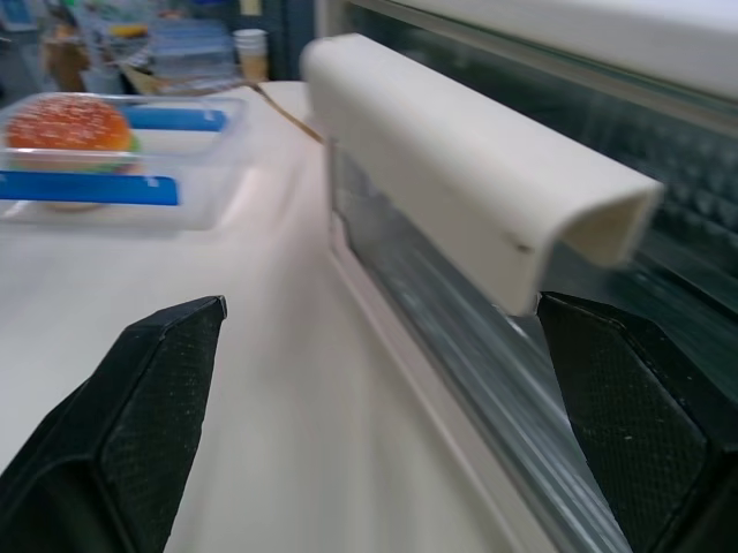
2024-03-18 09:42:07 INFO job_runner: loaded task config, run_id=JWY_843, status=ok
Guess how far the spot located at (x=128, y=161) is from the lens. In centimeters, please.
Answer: 32.3 centimeters
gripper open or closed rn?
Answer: It's open, with a wide gap between the two fingers.
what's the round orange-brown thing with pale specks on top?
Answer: a burger bun, maybe a toy
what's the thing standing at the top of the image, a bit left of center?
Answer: It looks like a paper cup, or a stack of them.
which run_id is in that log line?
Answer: The run_id is JWY_843.
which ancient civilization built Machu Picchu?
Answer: the Inca
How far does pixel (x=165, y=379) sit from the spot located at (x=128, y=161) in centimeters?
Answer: 30.2 centimeters
